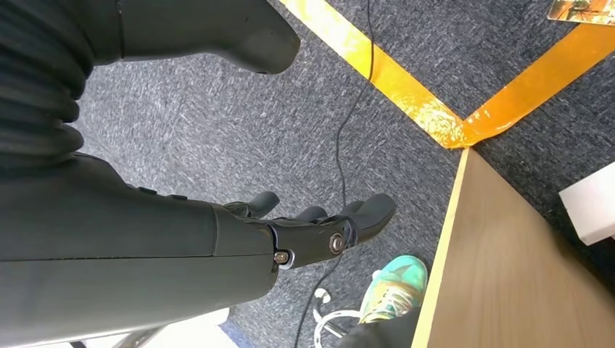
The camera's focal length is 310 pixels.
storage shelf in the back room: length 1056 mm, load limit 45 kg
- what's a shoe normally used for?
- It's worn to protect and support the foot when walking.
- Which one's further back, the green shoe near 391,286 or pixel 575,280?
- The green shoe near 391,286.
- How far off is pixel 104,96 from whoever took this picture?
- ~108 cm.
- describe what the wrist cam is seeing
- A black robot hand and arm over dark grey carpet, with orange tape, a thin dark cable, a wooden panel or box and someone's shoe in view.
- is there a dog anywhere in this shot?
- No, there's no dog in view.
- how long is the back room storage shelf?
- 1056 mm
